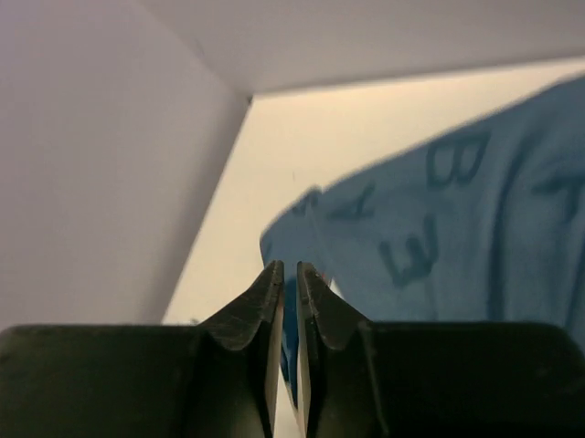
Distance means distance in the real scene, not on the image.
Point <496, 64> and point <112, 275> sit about 70.6 cm from each other.
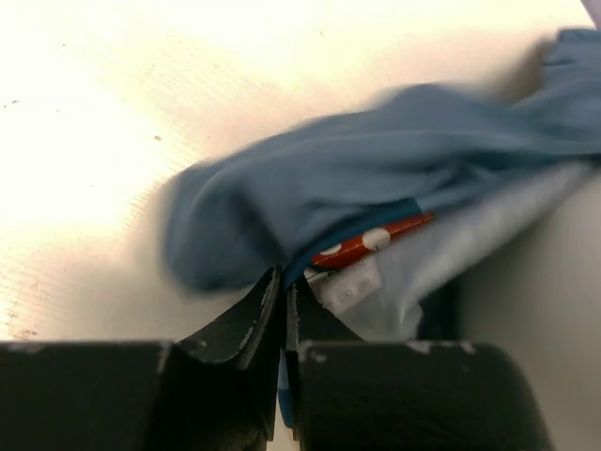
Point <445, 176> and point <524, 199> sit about 3.8 cm from each other.
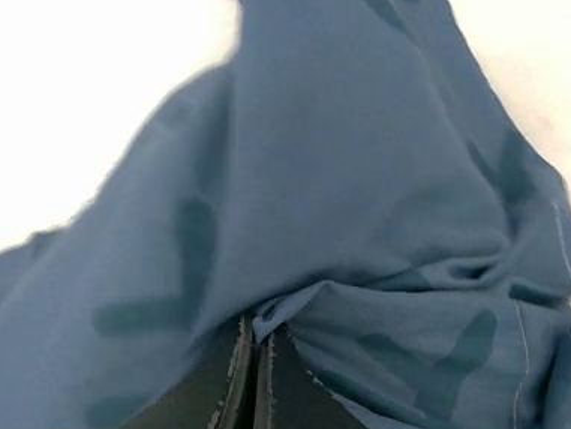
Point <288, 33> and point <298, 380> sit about 13.3 cm from each other.
